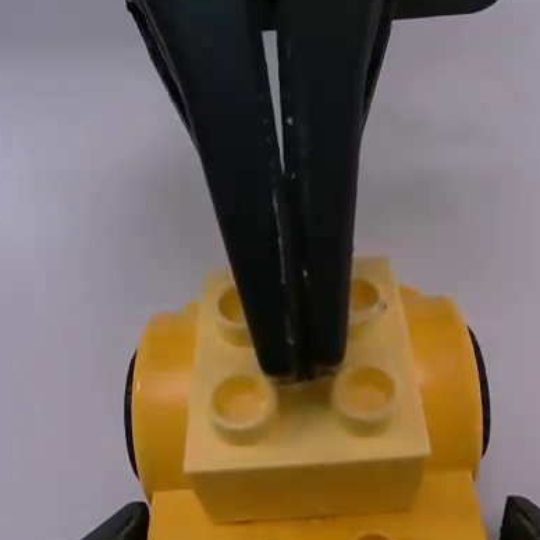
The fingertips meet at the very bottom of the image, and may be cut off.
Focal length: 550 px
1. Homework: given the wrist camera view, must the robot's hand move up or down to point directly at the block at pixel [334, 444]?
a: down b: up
b
